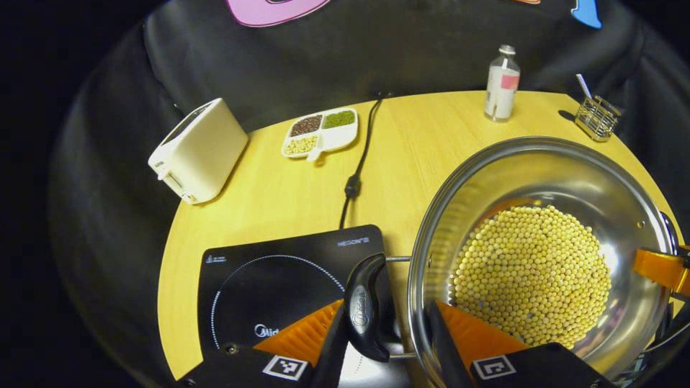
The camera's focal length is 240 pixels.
sensor-to-steel pot near [542, 168] distance ... 15 centimeters
white toaster (x, y) ... [199, 150]
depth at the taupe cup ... no taupe cup in view
wooden table position in the image ... [427, 139]
depth at the small bottle ... 29 centimeters
